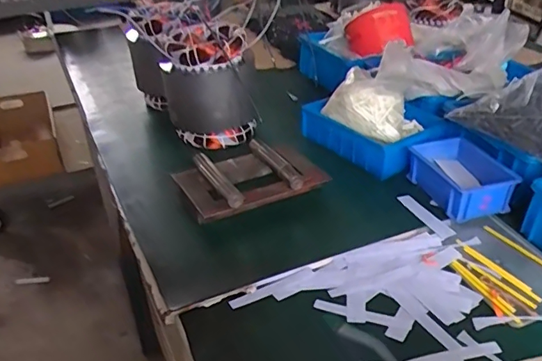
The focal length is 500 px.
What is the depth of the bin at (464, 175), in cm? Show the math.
Edges: (412, 146), (507, 211)
True span ≈ 16.7 cm
Span in pixels = √((507 − 412)² + (211 − 146)²) = 115 px
Depth = focal length × true span ÷ span in pixels = 500 × 16.7 ÷ 115 = 72.6 cm
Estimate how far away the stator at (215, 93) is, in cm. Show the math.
Edges: (205, 68), (217, 149)
True span ≈ 14.3 cm
Span in pixels = √((217 − 205)² + (149 − 68)²) = 82 px
Depth = focal length × true span ÷ span in pixels = 500 × 14.3 ÷ 82 = 87.2 cm
